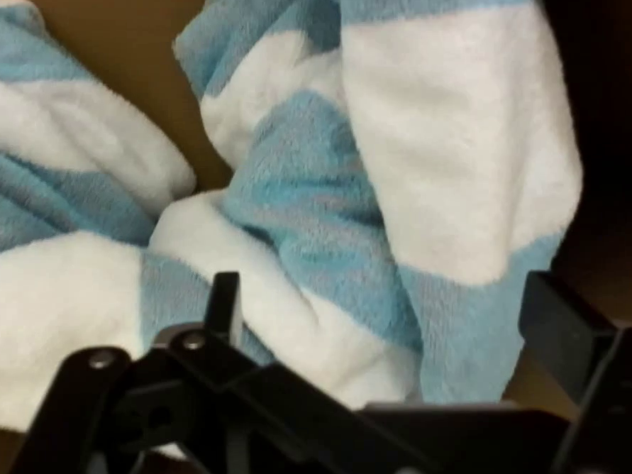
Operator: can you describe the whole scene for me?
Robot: a crumpled, fluffy cloth with wide light blue and white stripes fills most of the view, lying on a brownish surface. black gripper parts show along the bottom and right edge, and the upper right corner is quite dark.
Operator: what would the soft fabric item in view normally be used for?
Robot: it looks like a towel, so it's normally used for drying off.
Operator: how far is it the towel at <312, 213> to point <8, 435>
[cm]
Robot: That's roughly 38.6 centimetres.
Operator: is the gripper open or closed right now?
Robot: it's open
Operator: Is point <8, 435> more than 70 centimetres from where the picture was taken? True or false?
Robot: False.
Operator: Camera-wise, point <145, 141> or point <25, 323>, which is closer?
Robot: Closer: point <25, 323>
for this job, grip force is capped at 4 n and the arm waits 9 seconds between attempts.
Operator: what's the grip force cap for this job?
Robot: the grip force is capped at 4 n.
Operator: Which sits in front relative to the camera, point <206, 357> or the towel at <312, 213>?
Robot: Point <206, 357>, I think.
